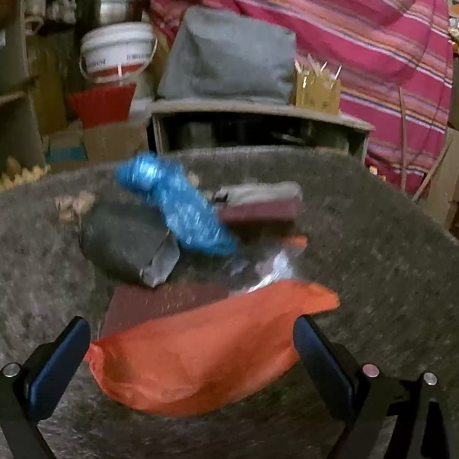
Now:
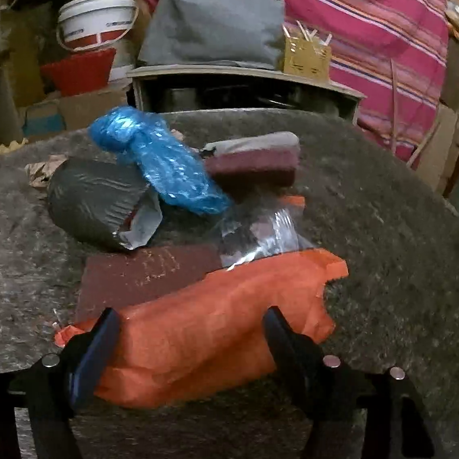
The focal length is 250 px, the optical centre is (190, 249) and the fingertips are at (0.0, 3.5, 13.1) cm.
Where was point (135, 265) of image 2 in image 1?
[156, 296]
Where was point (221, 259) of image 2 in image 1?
[229, 293]
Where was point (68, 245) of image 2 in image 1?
[96, 275]
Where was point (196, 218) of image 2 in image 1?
[209, 258]
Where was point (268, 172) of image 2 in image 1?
[271, 221]
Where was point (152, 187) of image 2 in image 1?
[172, 231]
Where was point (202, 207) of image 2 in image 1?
[213, 250]
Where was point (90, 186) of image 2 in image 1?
[119, 229]
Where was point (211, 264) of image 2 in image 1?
[221, 297]
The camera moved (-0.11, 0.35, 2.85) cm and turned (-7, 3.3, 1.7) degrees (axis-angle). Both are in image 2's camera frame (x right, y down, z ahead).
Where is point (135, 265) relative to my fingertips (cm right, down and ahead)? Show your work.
Same point in image 1: (156, 296)
Lens distortion: small
Corrected for the turn = (156, 296) rotated by (7, -3.3, -1.7) degrees = (143, 266)
Disparity in x = 143 - 135 = 8 px, too small to triangulate
Depth by eye ≈ 14.7 cm
Right of the camera = (x - centre x) × depth / focal length = (135 - 190) × 14.7 / 250 = -3.2 cm
Down from the camera = (y - centre y) × depth / focal length = (265 - 249) × 14.7 / 250 = 0.9 cm
From the fingertips = (right, down, depth) - fingertips = (-3.2, 0.9, 14.7) - (0.0, 3.5, 13.1) = (-3.2, -2.6, 1.6) cm
Between the fingers? no
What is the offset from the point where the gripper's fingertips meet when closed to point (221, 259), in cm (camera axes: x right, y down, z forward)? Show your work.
Same point in image 1: (229, 293)
Lens distortion: small
Corrected for the turn = (229, 293) rotated by (7, -3.3, -1.7) degrees = (215, 261)
Disparity in x = 215 - 221 = -6 px, too small to triangulate
Depth by eye ≈ 15.2 cm
Right of the camera = (x - centre x) × depth / focal length = (221 - 190) × 15.2 / 250 = 1.9 cm
Down from the camera = (y - centre y) × depth / focal length = (259 - 249) × 15.2 / 250 = 0.6 cm
From the fingertips = (right, down, depth) - fingertips = (1.9, 0.6, 15.2) - (0.0, 3.5, 13.1) = (1.9, -2.9, 2.1) cm
Between the fingers? no
